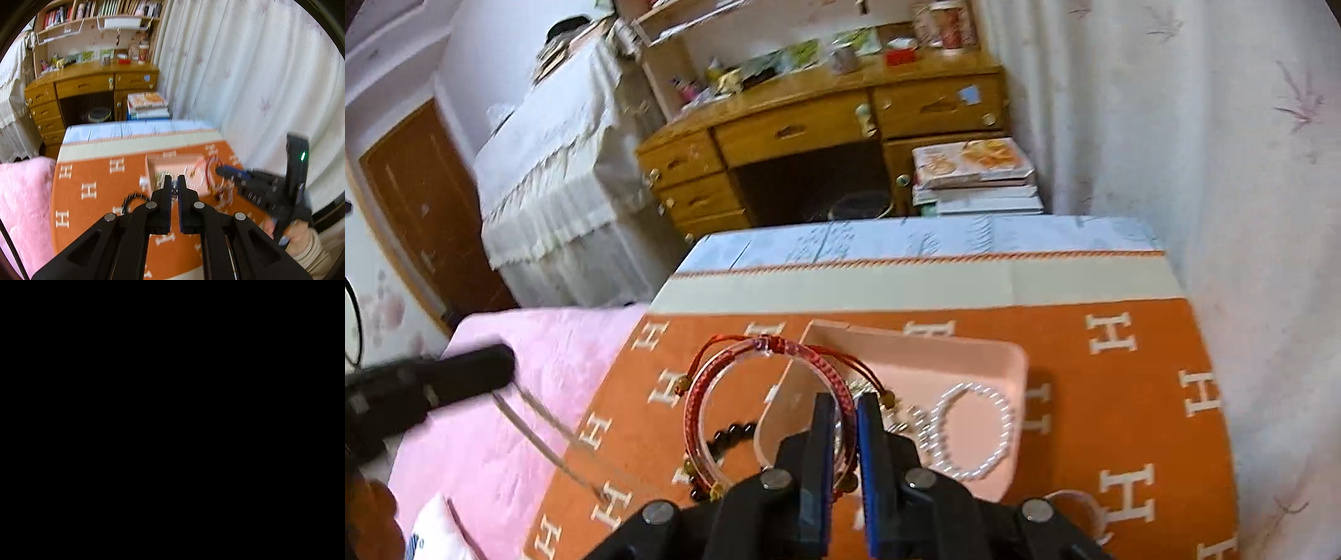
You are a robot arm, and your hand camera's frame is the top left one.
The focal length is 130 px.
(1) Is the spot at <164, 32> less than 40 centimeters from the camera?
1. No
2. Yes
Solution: 1.
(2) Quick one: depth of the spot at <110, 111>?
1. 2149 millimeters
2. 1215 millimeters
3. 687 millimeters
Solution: 2.
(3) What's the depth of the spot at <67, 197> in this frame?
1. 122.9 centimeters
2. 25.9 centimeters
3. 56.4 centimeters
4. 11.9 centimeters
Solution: 2.
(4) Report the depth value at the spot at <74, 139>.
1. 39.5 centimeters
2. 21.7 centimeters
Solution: 1.
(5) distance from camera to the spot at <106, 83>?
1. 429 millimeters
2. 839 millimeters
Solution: 2.
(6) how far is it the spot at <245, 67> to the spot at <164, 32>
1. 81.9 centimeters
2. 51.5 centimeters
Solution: 1.
